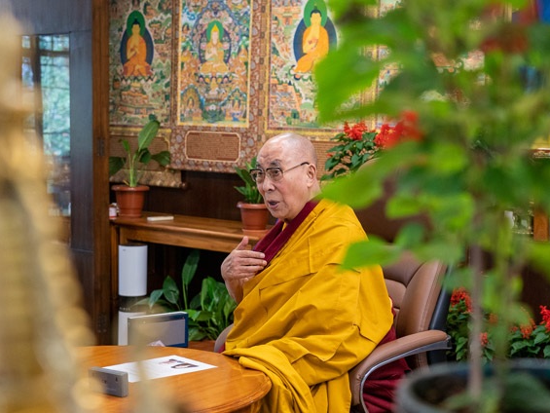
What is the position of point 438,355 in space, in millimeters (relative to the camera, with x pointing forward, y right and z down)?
(3144, 591, 536)

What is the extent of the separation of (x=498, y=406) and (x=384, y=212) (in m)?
2.80

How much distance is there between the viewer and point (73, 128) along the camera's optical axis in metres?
5.78

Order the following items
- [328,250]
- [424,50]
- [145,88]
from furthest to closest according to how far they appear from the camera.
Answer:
[145,88] → [328,250] → [424,50]

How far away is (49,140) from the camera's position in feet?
19.8

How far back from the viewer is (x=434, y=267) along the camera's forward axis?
126 inches

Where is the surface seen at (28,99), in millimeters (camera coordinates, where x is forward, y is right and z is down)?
(619, -173, -75)

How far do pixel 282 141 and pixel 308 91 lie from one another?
1.99 m

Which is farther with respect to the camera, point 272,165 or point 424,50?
point 272,165

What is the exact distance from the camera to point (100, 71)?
18.3 ft

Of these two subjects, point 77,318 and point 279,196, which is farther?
point 279,196

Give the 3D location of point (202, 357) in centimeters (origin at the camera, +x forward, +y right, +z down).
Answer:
(297, -24, 51)

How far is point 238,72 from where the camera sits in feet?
18.7

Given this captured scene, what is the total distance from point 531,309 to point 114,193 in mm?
3388

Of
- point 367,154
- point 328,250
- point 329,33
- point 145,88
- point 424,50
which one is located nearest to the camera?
point 424,50

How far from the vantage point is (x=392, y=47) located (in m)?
0.58

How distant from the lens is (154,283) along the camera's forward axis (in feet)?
20.7

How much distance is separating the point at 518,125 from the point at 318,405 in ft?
7.99

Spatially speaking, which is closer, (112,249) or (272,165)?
(272,165)

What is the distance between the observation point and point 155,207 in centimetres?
632

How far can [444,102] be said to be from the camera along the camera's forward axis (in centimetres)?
57

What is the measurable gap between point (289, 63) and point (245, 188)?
837 millimetres

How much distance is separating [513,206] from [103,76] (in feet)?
17.2
